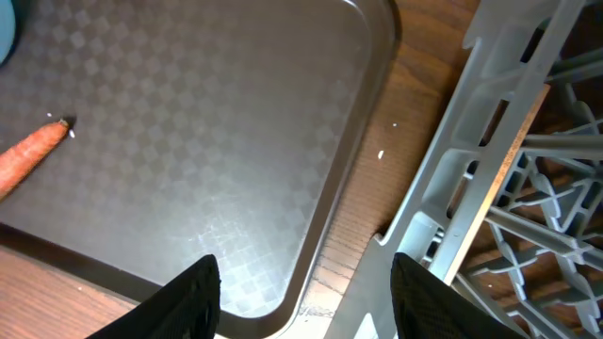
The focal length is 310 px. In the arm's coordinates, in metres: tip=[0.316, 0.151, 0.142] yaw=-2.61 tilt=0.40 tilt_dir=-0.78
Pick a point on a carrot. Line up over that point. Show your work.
Carrot: at (20, 159)
Spot straight below the gripper: (319, 203)
Error right in the picture ≈ -0.244 m
Error up in the picture ≈ 0.033 m
Picture right, in the arm's axes = (cos(yaw), sin(yaw)) = (cos(-2.61), sin(-2.61)) = (-0.862, -0.507)
Picture up, in the arm's axes = (-sin(yaw), cos(yaw)) = (0.507, -0.862)
Move = error right · picture right + error up · picture up = -0.244 · (-0.862, -0.507) + 0.033 · (0.507, -0.862) = (0.227, 0.095) m
New position = tip + move = (0.316, 0.151) + (0.227, 0.095) = (0.543, 0.246) m
Length of the move = √(0.227² + 0.095²) = 0.246 m
Lined up already (within 0.02 m)? 0.246 ≥ 0.02, so no
